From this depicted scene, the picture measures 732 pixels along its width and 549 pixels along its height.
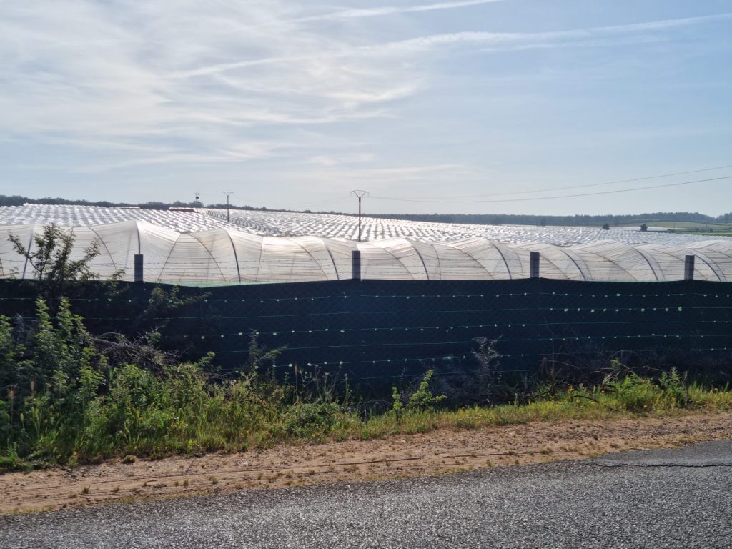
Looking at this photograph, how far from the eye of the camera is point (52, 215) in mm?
31844

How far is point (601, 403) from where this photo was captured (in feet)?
28.5

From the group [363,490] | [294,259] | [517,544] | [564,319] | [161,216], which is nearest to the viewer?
[517,544]

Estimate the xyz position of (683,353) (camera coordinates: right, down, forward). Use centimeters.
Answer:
(519, 129, 1087)

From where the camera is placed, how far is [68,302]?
780 cm

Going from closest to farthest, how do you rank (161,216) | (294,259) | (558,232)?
(294,259)
(161,216)
(558,232)

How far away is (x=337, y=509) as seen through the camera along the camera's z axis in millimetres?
5051

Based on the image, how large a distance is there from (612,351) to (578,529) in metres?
6.23

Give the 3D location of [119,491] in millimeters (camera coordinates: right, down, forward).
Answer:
(-2044, 1800, 5512)

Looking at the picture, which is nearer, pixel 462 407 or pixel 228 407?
pixel 228 407

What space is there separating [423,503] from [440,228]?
139ft

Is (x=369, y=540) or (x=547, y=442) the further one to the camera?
(x=547, y=442)

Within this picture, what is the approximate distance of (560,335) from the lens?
10148 millimetres

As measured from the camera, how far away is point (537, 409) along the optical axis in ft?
27.4

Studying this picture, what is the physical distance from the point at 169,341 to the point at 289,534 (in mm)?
4603

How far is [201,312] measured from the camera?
871 cm

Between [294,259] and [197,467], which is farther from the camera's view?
[294,259]

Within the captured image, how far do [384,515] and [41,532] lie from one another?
239 cm

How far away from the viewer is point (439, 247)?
20.1m

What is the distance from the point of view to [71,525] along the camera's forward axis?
472cm

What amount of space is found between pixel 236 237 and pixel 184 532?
14299mm

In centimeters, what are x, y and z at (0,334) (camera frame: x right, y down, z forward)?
(-389, 64, 706)

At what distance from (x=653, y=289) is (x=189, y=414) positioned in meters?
7.69
